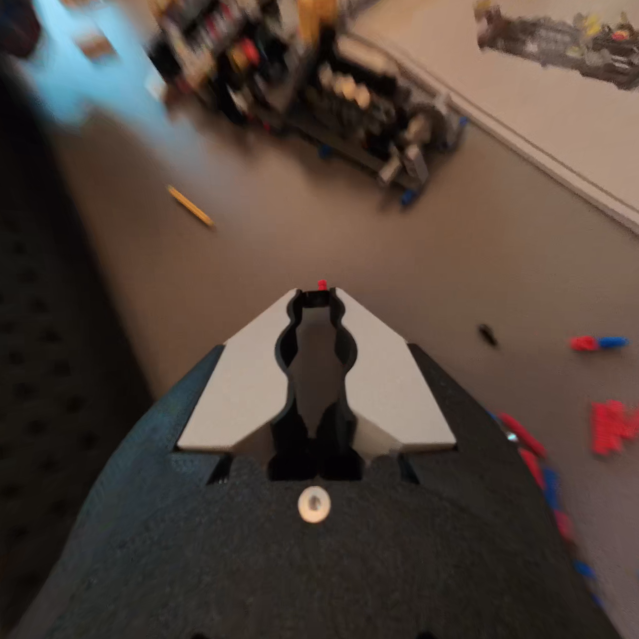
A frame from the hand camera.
What depth would a depth sensor at the camera report for the spot at pixel (x=239, y=377)? Measure in cm. Round it.

8

What's the range from the camera to the spot at pixel (x=579, y=630)? Measure in cm. Round it.

4

Tell me the distance from the viewpoint to the spot at pixel (x=574, y=525). Measure in cm. Round it.

13

Distance of the spot at pixel (x=217, y=388) from the lens? Measure in cm. Round it.

8

Camera distance of the spot at pixel (x=459, y=312)? Measure in cm. Round it.

16

Report the depth value at the spot at pixel (x=13, y=268). Measure in cm. Round it.

17

is the camera less than 30 cm away from the spot at pixel (x=398, y=236)
True or false?

true

